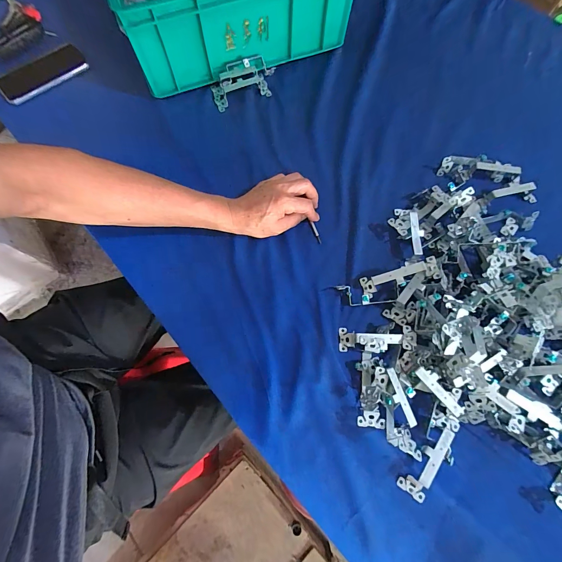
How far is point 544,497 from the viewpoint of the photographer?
366 millimetres

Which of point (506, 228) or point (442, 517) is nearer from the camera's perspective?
point (442, 517)

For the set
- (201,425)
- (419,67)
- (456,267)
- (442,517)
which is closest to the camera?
(442,517)

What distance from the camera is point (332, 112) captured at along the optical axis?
0.572m

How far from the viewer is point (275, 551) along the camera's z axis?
2.728ft

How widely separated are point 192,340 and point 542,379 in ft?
1.508

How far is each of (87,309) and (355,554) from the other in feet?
1.780

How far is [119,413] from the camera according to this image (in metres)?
0.498

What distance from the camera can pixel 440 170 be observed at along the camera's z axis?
51.4cm

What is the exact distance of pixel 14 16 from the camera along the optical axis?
62.8 centimetres

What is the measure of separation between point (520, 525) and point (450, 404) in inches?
6.18

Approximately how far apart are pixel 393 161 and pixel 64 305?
64.5cm

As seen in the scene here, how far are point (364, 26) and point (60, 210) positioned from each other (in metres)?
0.711

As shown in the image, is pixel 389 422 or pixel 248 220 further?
pixel 248 220

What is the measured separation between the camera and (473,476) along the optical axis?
36.9cm

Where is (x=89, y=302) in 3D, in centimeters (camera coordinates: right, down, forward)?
(-35.1, 3.9, 55.5)

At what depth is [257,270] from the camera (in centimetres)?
45.8

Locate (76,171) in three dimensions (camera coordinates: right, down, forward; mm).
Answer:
(-225, -120, 333)

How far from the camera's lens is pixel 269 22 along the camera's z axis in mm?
529

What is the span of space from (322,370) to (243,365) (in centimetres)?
10.8

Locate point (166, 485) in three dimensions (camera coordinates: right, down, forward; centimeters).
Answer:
(-18.9, 33.7, 50.1)

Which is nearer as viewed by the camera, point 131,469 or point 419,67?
point 131,469

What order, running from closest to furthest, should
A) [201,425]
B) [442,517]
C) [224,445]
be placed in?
[442,517] < [201,425] < [224,445]
